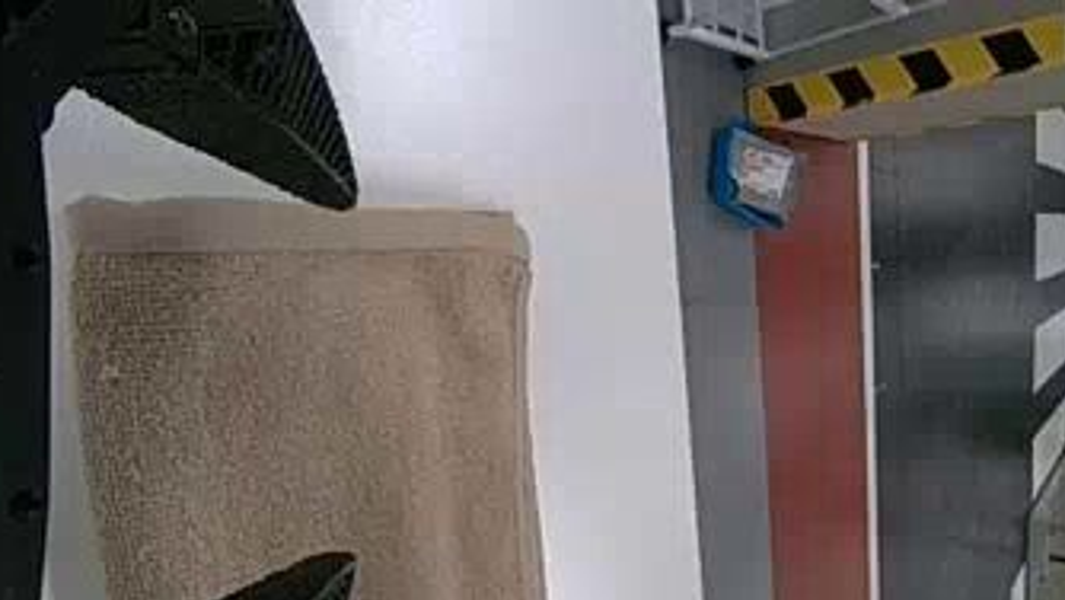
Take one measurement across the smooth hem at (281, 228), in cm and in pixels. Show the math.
Physical size ~ 15.7 cm
Endpoints: (71, 225), (521, 232)
Size in pixels = sqrt((521 - 71)**2 + (232 - 225)**2) = 450 px
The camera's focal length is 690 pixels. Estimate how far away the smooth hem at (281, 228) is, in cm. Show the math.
Depth = focal length * physical size / size in pixels = 690 * 15.7 / 450 = 24.1 cm
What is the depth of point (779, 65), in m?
1.90
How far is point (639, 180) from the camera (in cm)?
36.7
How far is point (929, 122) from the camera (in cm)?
226.9
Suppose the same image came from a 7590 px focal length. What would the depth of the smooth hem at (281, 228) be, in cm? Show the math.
Depth = focal length * physical size / size in pixels = 7590 * 15.7 / 450 = 264.8 cm
